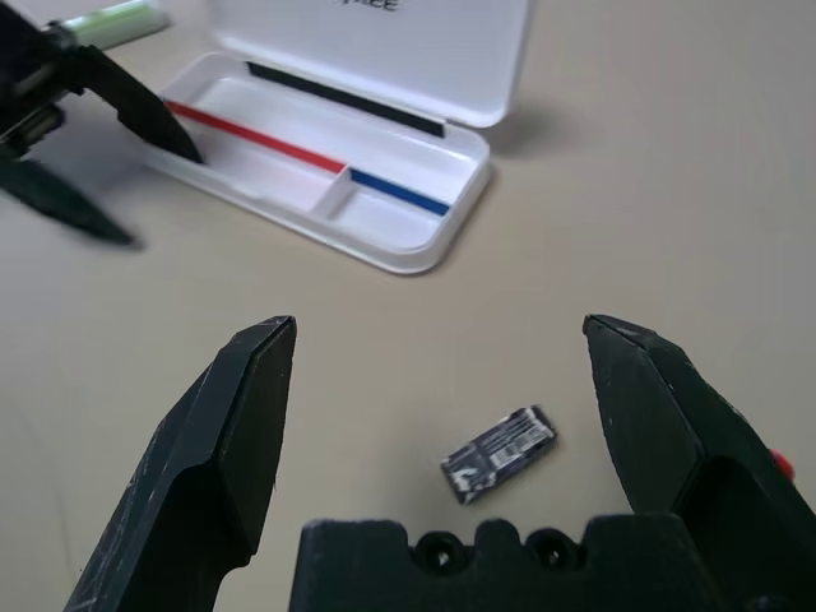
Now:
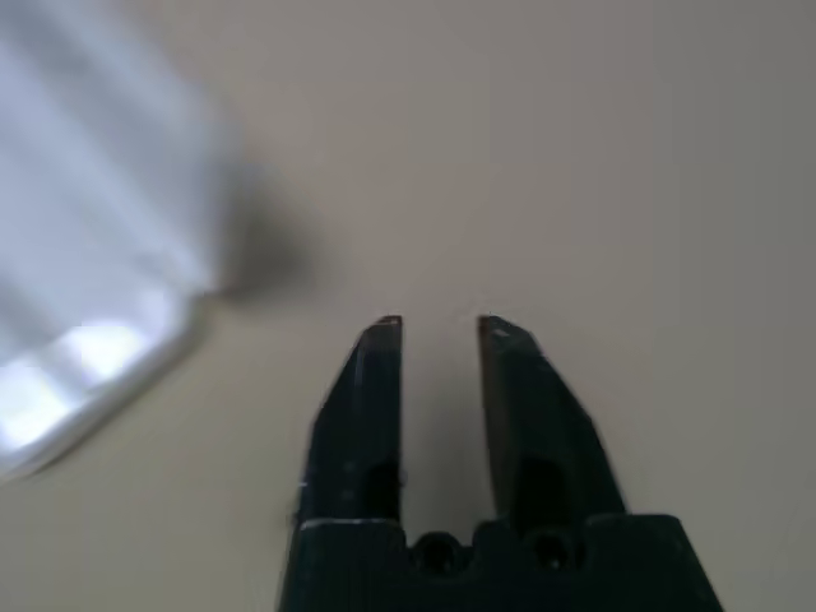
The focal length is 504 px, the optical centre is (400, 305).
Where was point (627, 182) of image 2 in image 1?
[745, 178]
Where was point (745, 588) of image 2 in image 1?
out of view
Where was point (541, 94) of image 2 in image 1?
[638, 122]
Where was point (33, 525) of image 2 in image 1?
hidden
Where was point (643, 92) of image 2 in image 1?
[743, 105]
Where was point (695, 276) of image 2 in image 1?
out of view
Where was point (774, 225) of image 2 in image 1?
out of view
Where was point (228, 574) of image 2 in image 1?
hidden
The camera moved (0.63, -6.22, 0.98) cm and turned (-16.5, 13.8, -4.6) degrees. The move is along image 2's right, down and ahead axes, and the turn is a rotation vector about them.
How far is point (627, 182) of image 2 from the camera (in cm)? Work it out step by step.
Match in image 1: (745, 178)
Lens distortion: small
Without the rotation = (745, 178) rotated by (16.5, -13.8, 4.6) degrees = (629, 60)
Parallax in y = 60 - 182 = -122 px
Pixels from centre = 60 - 305 = -245 px
Depth = (focal length * move down - pixels from centre * move ahead) / parallax = (504 * (-6.22) - (-245) * 0.98) / (-122) = (-3134.88 - (-240.1)) / (-122) = -2894.78 / (-122) = 23.7 cm
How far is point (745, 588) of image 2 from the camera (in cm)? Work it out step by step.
Match in image 1: out of view, so can't triangulate
Depth ~ 19.5 cm
